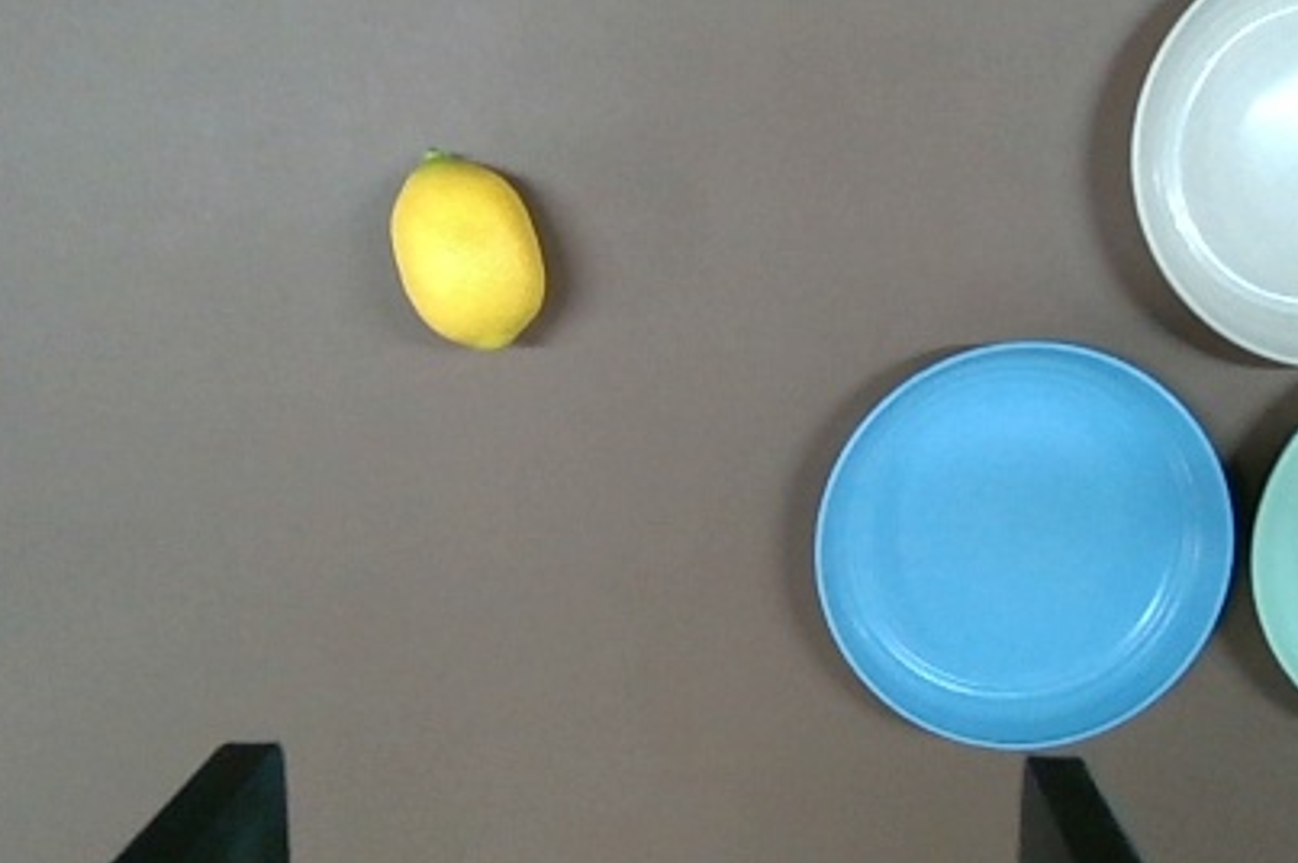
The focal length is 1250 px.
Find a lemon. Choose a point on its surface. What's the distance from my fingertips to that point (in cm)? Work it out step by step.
Where the fingertips would meet: at (656, 817), depth ≈ 16.4 cm
Lemon: at (462, 236), depth ≈ 53.5 cm
Forward = object depth − fingertip depth = 53.5 − 16.4 = 37.1 cm
Right of the fingertips ≈ -10.6 cm
Down from the fingertips ≈ -10.9 cm
Distance = √(forward² + right² + down²) = √(37.1² + (-10.6)² + (-10.9)²) = 40.1 cm
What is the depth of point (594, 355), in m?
0.598
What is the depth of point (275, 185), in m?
0.586
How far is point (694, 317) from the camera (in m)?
0.596
